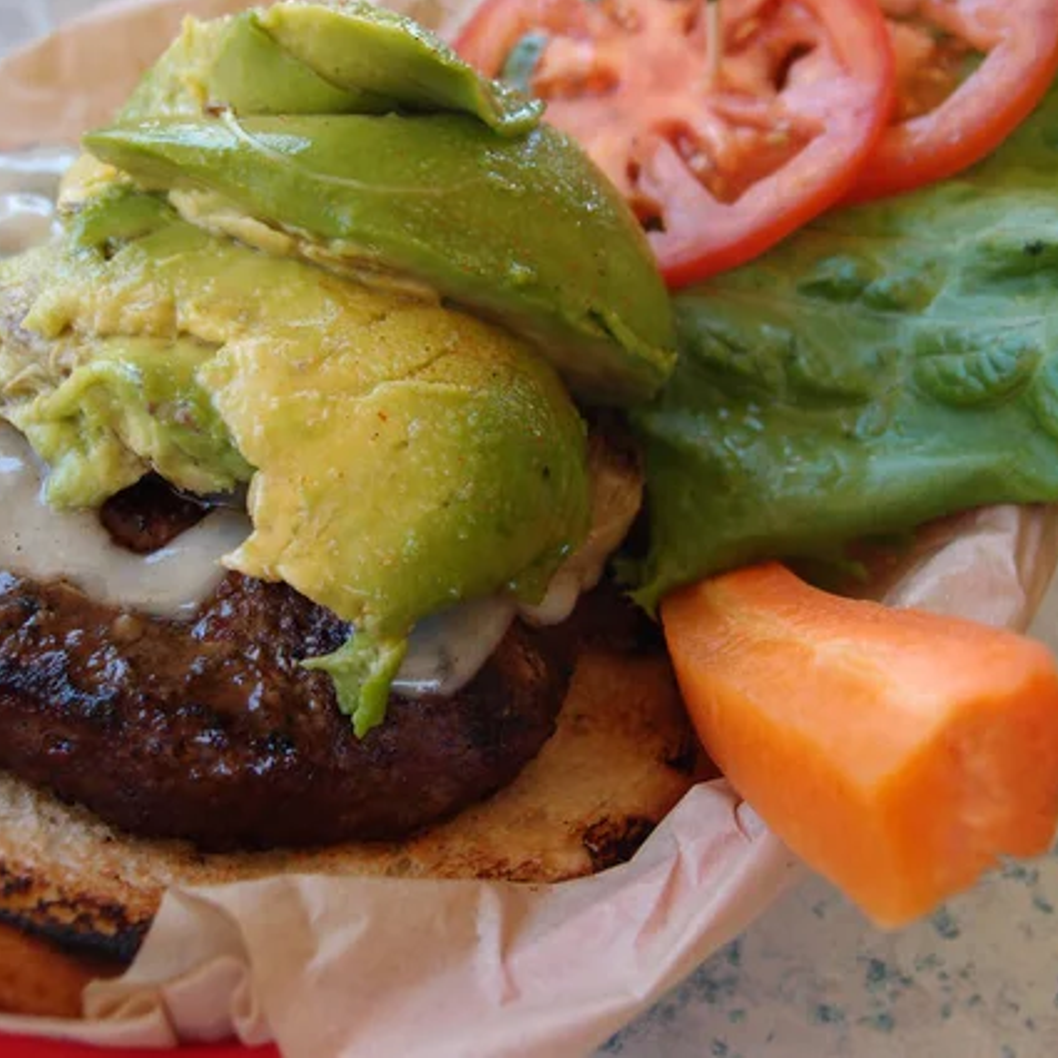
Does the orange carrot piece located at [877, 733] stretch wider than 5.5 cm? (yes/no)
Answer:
no
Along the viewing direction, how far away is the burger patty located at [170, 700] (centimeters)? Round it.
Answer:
25 cm
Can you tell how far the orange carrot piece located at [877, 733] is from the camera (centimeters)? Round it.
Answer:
22 cm
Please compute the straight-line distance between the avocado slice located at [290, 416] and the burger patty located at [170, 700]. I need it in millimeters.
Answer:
39 mm
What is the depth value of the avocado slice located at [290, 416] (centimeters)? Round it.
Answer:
23 cm
